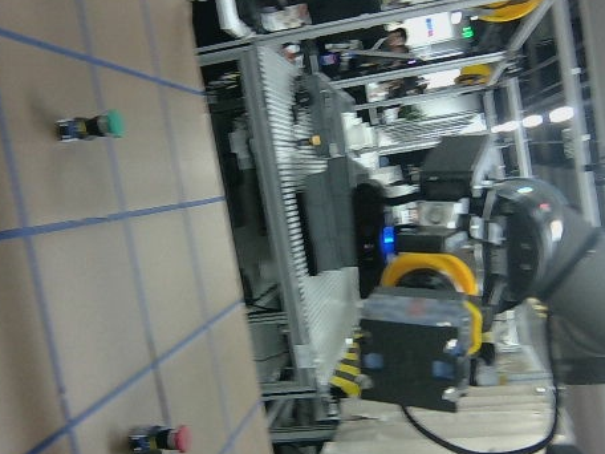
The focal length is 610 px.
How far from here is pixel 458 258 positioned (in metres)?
0.360

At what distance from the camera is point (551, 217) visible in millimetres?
370

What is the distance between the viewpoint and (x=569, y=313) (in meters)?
0.392

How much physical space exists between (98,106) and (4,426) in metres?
0.357

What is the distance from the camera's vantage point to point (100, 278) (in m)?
0.640

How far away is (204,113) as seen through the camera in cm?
91.5

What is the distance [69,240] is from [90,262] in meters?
0.035

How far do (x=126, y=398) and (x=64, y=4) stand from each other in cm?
43.5

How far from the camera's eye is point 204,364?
31.69 inches

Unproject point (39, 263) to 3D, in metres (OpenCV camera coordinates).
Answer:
(-0.244, 0.034, 0.568)

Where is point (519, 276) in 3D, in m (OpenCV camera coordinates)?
(0.126, 0.029, 0.356)

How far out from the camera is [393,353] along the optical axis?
297mm

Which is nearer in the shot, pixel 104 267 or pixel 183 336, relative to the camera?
pixel 104 267

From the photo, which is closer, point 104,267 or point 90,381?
point 90,381

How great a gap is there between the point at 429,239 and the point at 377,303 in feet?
0.236

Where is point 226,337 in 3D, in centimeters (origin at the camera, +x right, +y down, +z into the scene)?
(-10.7, 15.6, 86.2)

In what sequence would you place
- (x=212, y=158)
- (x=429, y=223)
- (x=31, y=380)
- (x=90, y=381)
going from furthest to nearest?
(x=212, y=158) → (x=90, y=381) → (x=31, y=380) → (x=429, y=223)

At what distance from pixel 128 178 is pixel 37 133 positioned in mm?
139

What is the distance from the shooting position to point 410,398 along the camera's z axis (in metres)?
0.301

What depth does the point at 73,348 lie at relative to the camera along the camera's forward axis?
594 millimetres

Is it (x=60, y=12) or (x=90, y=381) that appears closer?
(x=90, y=381)

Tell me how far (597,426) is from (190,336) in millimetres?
501

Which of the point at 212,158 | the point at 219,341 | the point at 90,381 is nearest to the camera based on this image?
the point at 90,381
